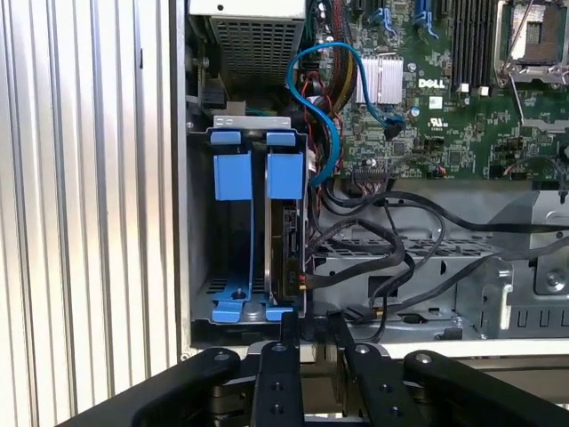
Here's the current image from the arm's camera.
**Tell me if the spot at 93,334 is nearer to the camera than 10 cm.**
No.

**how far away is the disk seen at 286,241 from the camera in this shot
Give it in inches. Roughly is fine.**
Somewhere near 8 in.

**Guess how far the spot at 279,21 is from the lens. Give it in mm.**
189 mm, roughly.

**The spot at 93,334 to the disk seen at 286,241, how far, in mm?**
About 260 mm.

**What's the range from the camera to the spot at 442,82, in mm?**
340 mm or so.

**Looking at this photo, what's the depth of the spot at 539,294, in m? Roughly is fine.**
Somewhere near 0.28 m.

